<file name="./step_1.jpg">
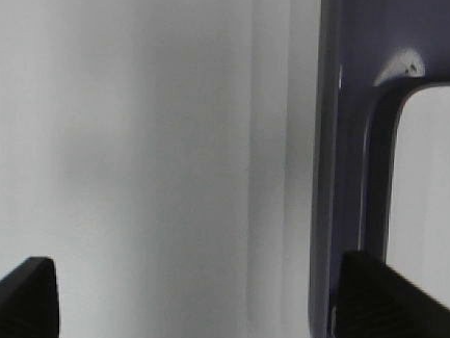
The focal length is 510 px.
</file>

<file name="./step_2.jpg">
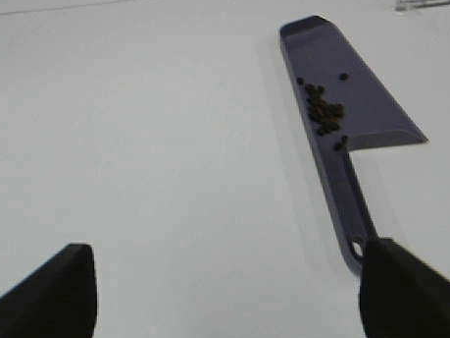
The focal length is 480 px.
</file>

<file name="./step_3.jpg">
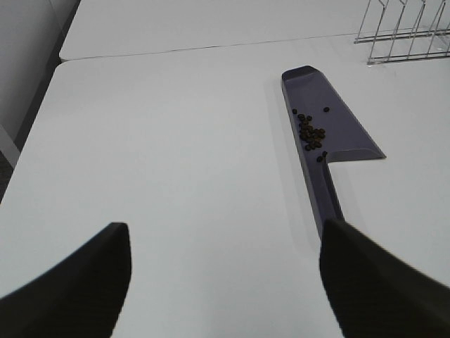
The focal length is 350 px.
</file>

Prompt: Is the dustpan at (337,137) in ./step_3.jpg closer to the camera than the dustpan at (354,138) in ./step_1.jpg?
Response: no

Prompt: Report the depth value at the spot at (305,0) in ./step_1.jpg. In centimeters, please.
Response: 25.0 cm

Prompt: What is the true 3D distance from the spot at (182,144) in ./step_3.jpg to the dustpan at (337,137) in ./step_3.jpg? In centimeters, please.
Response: 22.9 cm

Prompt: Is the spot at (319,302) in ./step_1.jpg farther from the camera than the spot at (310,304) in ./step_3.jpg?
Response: no

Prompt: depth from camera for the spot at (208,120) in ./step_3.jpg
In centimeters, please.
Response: 55.2 cm

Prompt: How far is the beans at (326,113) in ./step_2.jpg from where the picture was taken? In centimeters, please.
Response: 51.1 cm

